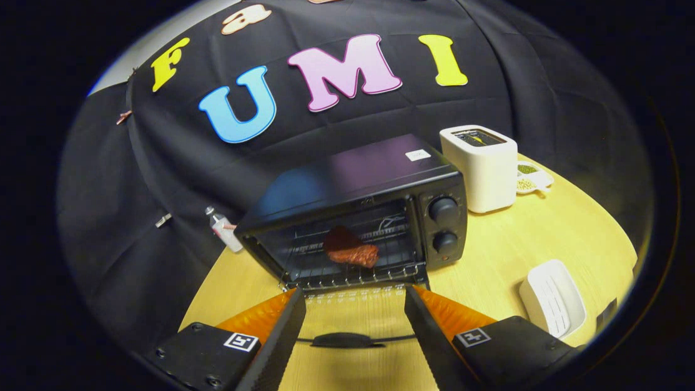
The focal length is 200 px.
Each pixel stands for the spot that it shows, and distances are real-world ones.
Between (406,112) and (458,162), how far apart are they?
39.8 cm

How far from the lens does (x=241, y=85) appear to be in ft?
1.956

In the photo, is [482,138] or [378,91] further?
[378,91]

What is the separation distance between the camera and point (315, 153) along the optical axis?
739 mm

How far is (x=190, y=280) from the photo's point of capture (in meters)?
0.702

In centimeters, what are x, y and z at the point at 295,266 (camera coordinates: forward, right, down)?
(36.0, -10.0, 15.4)

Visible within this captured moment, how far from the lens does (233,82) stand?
0.584m

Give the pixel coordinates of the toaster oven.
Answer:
(358, 216)

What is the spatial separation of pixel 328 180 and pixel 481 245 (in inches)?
11.35

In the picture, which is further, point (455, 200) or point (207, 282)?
point (207, 282)

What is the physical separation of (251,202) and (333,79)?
0.633 m

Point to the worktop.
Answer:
(527,250)

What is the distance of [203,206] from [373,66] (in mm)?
962

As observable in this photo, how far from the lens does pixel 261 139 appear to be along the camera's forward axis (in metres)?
0.701

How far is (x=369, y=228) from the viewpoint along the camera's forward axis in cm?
39.5

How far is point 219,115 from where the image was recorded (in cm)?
63.8

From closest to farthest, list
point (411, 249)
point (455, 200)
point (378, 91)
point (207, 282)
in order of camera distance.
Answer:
point (455, 200)
point (411, 249)
point (207, 282)
point (378, 91)

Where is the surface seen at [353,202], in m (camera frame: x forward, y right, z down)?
(0.228, 0.006, 0.009)

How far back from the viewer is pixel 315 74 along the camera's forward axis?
606 millimetres
